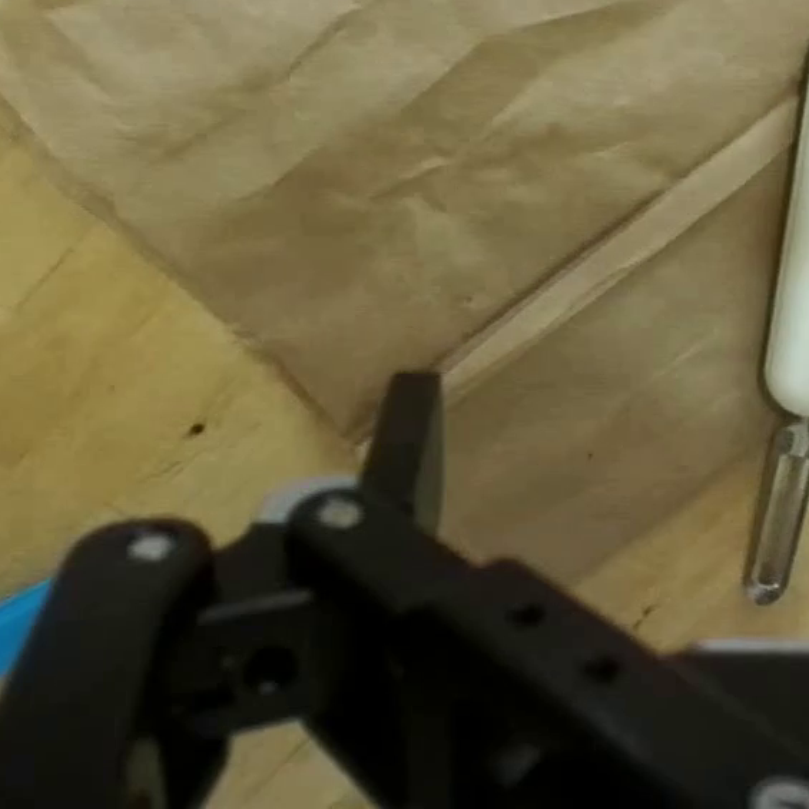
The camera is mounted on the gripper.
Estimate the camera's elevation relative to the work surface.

24.3 cm

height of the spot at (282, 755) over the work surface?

0.0 cm

